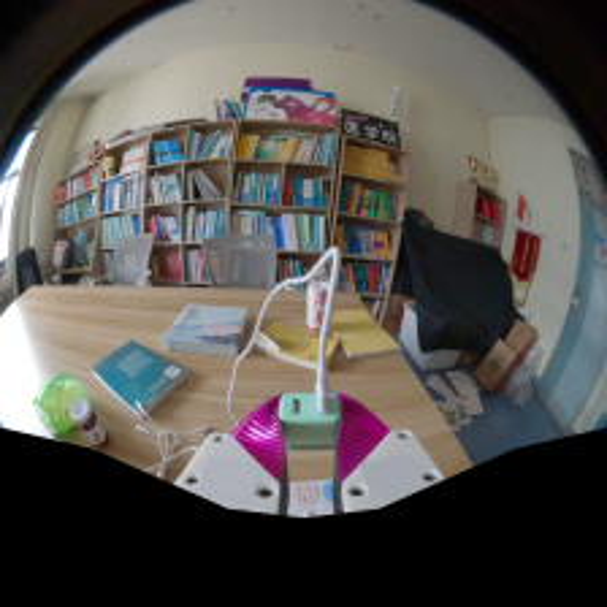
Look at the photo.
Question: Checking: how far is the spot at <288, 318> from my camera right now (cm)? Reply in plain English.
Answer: From the viewpoint of this photo, the spot at <288, 318> is 79.5 centimeters away.

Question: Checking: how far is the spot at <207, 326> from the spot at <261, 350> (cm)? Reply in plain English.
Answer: The spot at <207, 326> and the spot at <261, 350> are 16.6 centimeters apart.

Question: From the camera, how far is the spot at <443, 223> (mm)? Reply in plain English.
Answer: The camera is separated from the spot at <443, 223> by 2100 millimeters.

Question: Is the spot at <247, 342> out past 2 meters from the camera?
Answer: No

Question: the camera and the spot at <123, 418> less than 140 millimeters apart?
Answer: No

